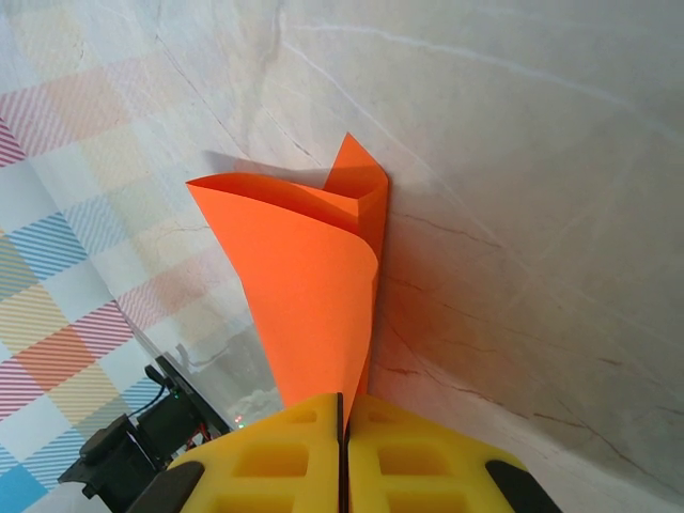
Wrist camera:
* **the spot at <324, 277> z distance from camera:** 10.5 centimetres
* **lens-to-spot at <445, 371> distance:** 9.5 centimetres
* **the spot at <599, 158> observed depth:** 4.9 centimetres
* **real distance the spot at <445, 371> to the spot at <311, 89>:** 6.6 centimetres
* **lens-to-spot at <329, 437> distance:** 7.0 centimetres
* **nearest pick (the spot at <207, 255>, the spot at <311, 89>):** the spot at <311, 89>
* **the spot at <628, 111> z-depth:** 4.4 centimetres
